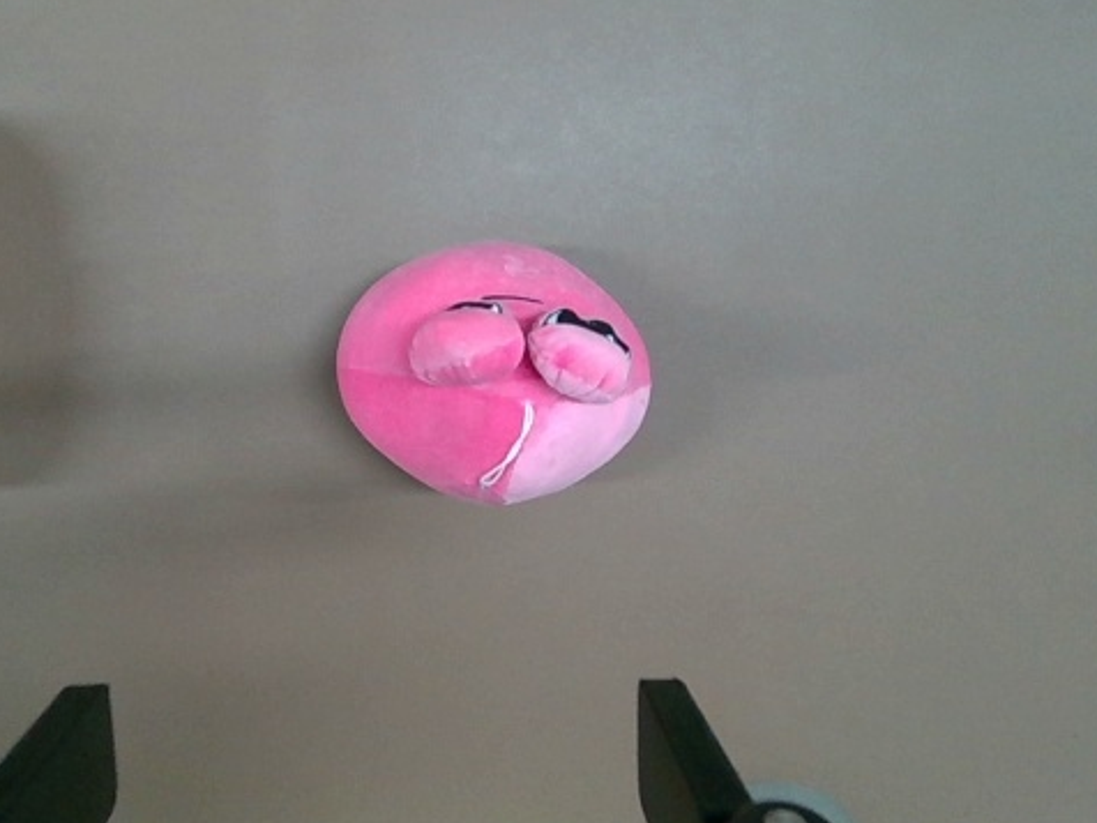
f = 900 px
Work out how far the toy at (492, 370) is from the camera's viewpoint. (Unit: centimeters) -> Depth: 42.5 cm.
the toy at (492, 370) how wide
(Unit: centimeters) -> The toy at (492, 370): about 16.1 cm.
